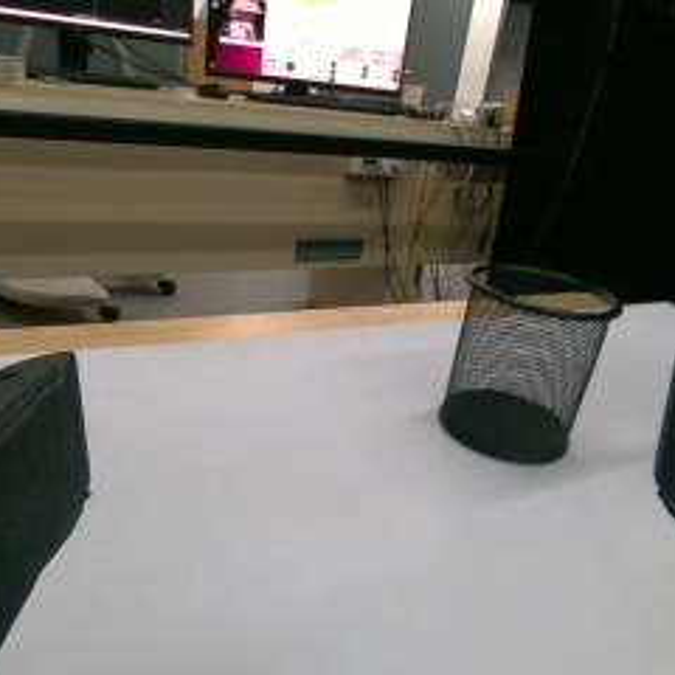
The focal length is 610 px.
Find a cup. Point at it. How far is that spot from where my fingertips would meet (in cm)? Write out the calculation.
Where the fingertips would meet: at (356, 378), depth: about 11.4 cm
Cup: at (538, 313), depth: about 32.6 cm
Ahead = object depth - fingertip depth = 32.6 - 11.4 = 21.2 cm
Right of the fingertips: about 11.6 cm
Down from the fingertips: about -2.0 cm
Straight-line distance = sqrt(ahead^2 + right^2 + down^2) = sqrt(21.2^2 + 11.6^2 + (-2.0)^2) = 24.2 cm
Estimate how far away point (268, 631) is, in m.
0.234
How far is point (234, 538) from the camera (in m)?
0.279
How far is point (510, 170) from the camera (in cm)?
153.5
